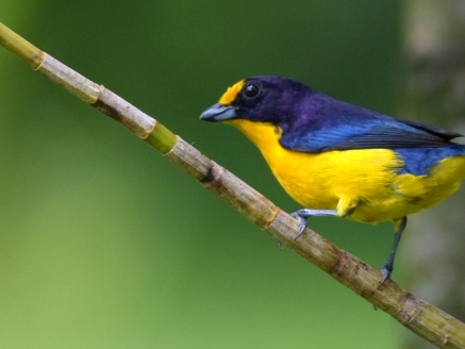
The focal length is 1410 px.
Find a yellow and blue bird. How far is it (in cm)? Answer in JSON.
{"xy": [348, 153], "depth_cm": 56.6}
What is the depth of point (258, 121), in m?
0.58
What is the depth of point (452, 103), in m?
0.65
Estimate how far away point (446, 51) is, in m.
0.65
